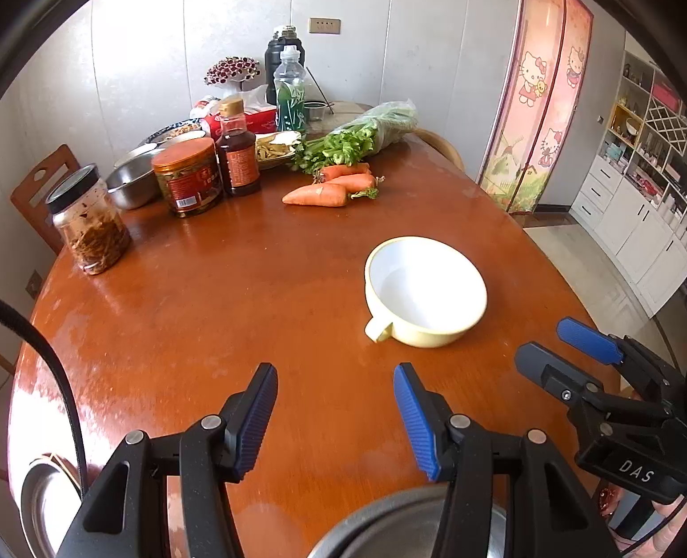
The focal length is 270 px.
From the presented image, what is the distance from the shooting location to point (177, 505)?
0.408ft

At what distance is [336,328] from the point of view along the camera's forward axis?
0.248 meters

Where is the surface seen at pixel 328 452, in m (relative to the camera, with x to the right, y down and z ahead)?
(-0.011, 0.128, 0.173)

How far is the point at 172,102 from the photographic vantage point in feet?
2.442

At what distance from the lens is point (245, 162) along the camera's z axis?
1.172 feet

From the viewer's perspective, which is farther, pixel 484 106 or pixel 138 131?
pixel 484 106

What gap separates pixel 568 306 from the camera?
0.942 feet

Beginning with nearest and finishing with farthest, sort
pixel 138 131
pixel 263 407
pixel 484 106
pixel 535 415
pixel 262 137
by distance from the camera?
pixel 263 407, pixel 535 415, pixel 262 137, pixel 138 131, pixel 484 106

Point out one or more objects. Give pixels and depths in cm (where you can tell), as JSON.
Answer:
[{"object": "chair", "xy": [43, 182]}, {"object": "orange-lidded jar", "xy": [190, 177], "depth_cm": 32.1}, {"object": "brown wooden table", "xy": [233, 307], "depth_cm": 25.6}, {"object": "pale yellow bowl", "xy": [425, 289], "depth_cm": 27.5}, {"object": "sauce bottle", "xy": [239, 151], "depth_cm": 34.0}, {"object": "steel bowl", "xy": [134, 182], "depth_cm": 33.2}]

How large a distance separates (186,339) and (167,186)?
23.7 cm

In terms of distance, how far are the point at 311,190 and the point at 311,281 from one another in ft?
0.480

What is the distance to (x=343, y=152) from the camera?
15.98 inches

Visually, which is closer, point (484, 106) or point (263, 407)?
point (263, 407)

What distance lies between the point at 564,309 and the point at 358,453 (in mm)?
325

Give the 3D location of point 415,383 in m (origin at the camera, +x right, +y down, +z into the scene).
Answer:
(0.029, 0.041, 0.099)

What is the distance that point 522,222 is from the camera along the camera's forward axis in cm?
191.3

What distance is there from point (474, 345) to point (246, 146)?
0.384 meters

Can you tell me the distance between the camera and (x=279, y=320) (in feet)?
0.820
